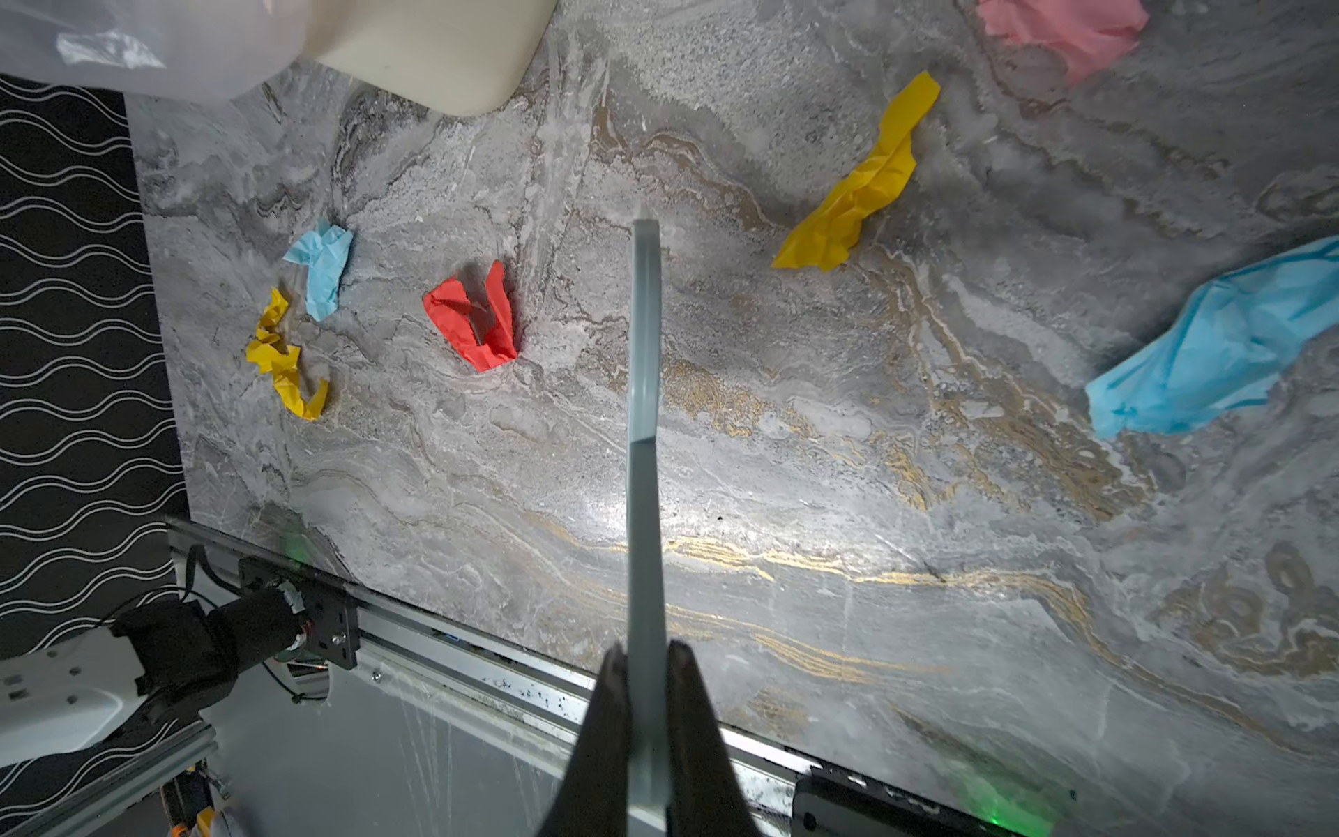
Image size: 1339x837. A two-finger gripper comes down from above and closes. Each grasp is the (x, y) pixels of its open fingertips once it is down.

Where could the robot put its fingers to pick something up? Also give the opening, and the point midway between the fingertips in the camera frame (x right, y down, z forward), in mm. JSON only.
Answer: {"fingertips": [[824, 165], [905, 231]], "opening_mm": 46, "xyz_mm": [100, -90, 214]}

